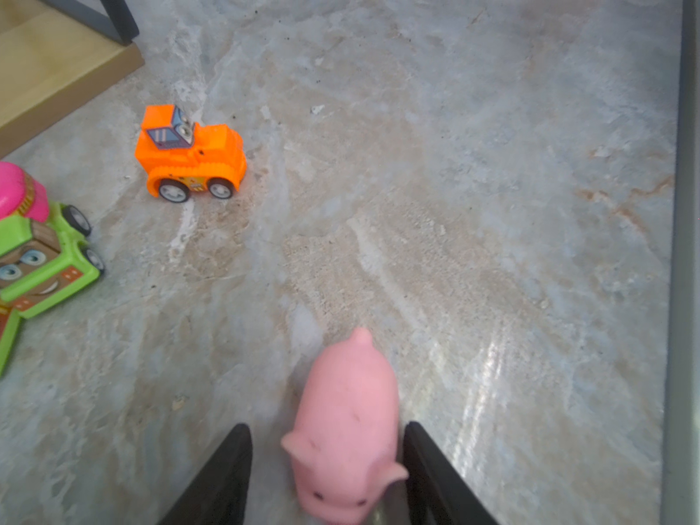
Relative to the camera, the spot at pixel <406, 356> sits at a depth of 11.4 centimeters.
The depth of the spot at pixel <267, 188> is 14.5 centimeters.
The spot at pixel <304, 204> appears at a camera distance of 14.2 centimeters.
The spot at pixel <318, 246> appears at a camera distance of 13.3 centimeters.
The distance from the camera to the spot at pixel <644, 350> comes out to 12.2 centimeters.
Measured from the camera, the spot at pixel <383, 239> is 13.6 centimeters away.
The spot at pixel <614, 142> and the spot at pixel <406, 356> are 16.2 centimeters apart.
